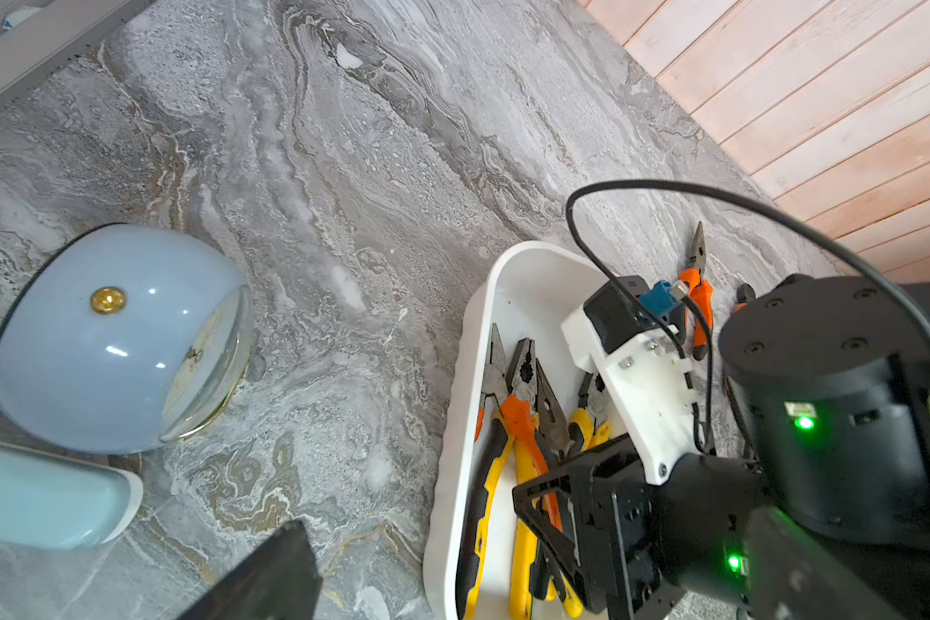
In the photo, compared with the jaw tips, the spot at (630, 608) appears lower.
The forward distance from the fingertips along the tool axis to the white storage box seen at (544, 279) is 25.4 cm.
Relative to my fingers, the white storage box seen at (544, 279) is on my right.
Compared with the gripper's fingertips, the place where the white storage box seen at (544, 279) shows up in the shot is higher.
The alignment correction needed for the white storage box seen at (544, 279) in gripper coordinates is 1.1 cm right and 7.3 cm down.
